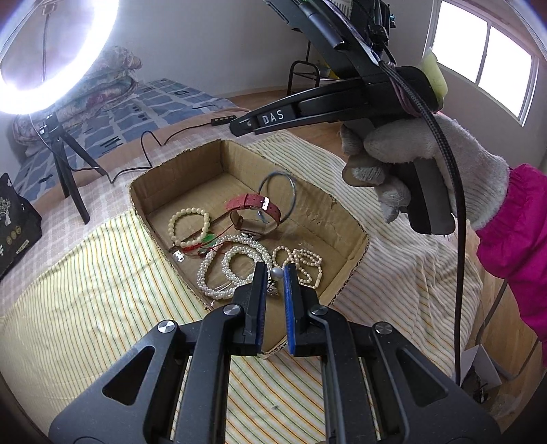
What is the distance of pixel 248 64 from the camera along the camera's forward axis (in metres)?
1.490

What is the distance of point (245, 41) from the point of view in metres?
1.301

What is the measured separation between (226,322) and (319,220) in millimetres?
208

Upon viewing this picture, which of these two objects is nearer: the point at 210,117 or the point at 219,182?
the point at 219,182

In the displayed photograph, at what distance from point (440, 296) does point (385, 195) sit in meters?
0.231

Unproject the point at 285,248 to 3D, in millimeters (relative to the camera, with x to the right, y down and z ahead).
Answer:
(13, 38, 246)

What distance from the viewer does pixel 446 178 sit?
0.325 ft

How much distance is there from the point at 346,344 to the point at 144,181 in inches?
11.16

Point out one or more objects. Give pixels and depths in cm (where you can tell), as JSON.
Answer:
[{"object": "yellow-and-green striped cloth", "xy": [85, 273]}, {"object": "cream beaded bracelet", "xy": [189, 227]}, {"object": "thin blue bangle", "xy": [278, 196]}, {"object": "brown corrugated cardboard box", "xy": [191, 191], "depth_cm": 30.3}, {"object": "red leather watch strap", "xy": [255, 205], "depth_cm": 22.4}]

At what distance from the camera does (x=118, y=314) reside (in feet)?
0.564

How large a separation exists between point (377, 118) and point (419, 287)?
24.7 cm

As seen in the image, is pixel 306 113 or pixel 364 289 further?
pixel 364 289

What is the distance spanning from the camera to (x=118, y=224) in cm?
24.9

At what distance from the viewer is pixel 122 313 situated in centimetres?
17.4

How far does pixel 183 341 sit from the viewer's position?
0.063 metres

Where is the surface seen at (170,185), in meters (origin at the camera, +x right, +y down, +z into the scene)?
(-0.150, -0.045, 0.276)

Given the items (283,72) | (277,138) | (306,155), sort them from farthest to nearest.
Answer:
(283,72) > (277,138) > (306,155)

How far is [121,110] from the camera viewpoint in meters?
0.651
